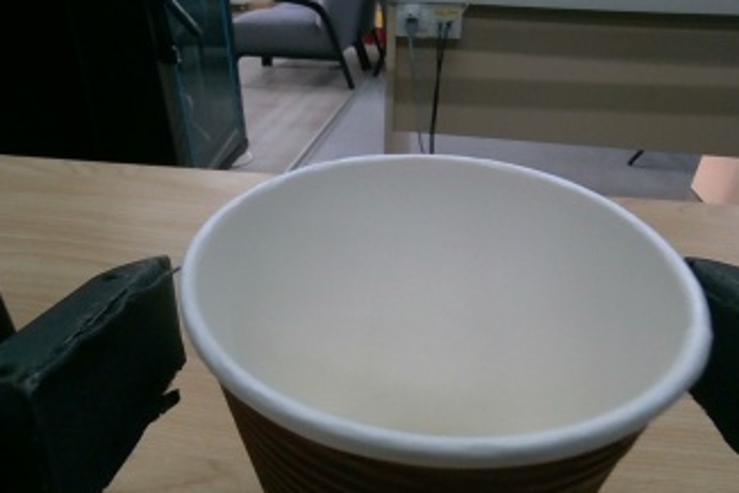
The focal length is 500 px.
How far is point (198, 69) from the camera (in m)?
1.551
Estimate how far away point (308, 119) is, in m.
2.521
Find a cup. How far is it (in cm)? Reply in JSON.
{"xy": [446, 348], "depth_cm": 11.6}
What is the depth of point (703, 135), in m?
1.318
